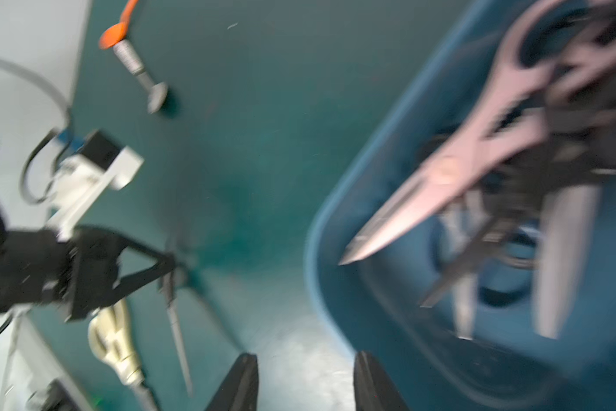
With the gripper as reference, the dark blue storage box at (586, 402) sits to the right.
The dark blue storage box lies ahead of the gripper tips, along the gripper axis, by 34 mm.
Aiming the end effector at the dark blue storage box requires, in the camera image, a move down.
